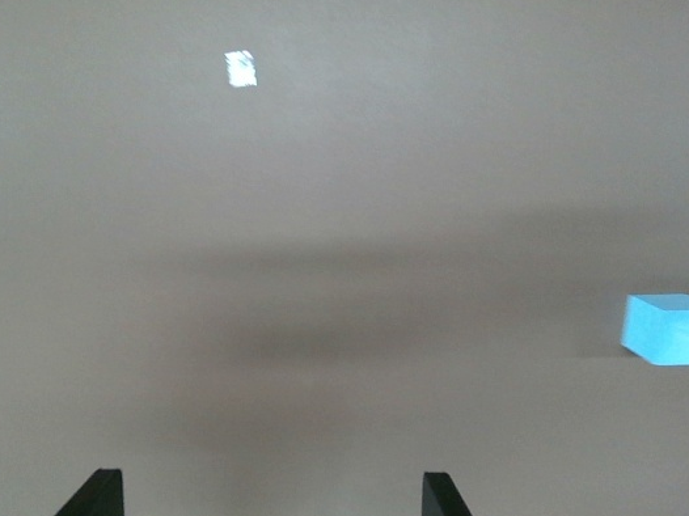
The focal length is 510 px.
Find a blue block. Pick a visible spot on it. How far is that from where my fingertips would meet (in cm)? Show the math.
Where the fingertips would meet: at (274, 481), depth ~ 16.4 cm
Blue block: at (672, 328), depth ~ 51.3 cm
Ahead = object depth - fingertip depth = 51.3 - 16.4 = 34.9 cm
Right of the fingertips ~ 38.4 cm
Down from the fingertips ~ -2.3 cm
Total distance = sqrt(ahead**2 + right**2 + down**2) = sqrt(34.9**2 + 38.4**2 + (-2.3)**2) = 51.9 cm
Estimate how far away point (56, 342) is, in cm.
59.4
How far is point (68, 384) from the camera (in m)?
0.610
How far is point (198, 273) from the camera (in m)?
0.564
